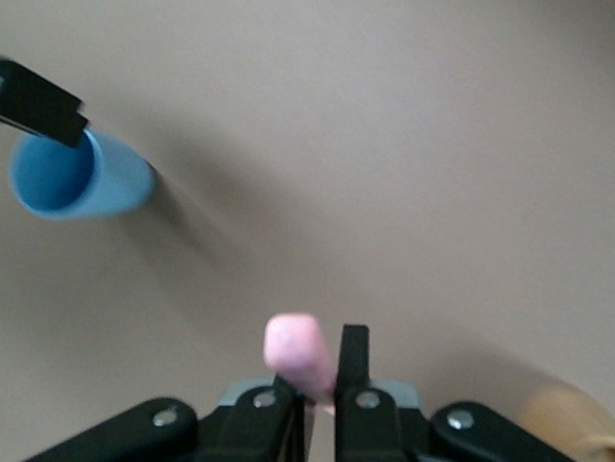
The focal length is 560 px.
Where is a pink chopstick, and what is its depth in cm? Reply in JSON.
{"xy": [297, 354], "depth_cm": 12.3}
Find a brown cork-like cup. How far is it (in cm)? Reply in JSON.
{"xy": [598, 443], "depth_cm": 35.0}
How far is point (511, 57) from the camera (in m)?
0.506
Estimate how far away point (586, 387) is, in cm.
46.4
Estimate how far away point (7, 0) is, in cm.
58.6
